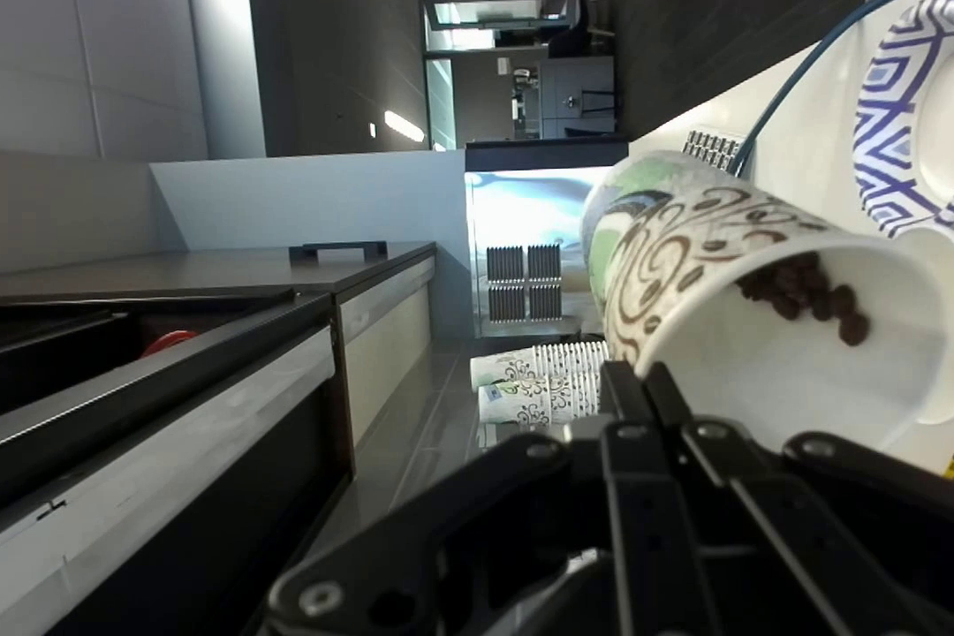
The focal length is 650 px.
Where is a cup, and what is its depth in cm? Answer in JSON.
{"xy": [766, 372], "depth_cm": 20.8}
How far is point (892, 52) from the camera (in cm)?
45.6
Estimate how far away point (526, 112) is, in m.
6.760
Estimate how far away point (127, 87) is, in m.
2.743
